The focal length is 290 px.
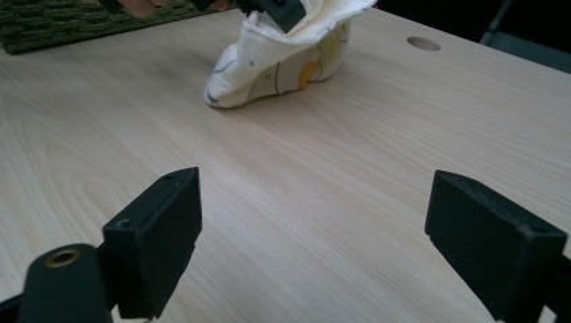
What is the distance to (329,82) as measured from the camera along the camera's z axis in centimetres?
31.4

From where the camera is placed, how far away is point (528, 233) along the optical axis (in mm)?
61

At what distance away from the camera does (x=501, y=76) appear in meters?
0.376

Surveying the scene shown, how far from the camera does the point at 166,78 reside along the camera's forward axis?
0.935 feet

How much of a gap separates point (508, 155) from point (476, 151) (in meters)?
0.030

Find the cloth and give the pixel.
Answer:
(283, 63)

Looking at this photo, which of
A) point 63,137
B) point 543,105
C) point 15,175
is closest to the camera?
point 15,175

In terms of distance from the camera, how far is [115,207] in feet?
0.585

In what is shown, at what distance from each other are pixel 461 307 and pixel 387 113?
0.585 ft

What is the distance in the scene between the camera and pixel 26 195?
177 millimetres

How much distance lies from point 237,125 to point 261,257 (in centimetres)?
11.9

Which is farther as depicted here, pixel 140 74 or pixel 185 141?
pixel 140 74

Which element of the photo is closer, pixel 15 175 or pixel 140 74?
pixel 15 175

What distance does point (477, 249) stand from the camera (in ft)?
0.247

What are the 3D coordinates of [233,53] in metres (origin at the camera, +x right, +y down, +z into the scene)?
(-0.042, -0.089, 0.239)

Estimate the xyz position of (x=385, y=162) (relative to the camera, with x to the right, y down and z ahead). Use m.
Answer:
(0.081, 0.001, 0.234)

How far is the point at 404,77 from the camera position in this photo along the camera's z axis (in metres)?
0.344

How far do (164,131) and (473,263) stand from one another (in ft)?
0.716
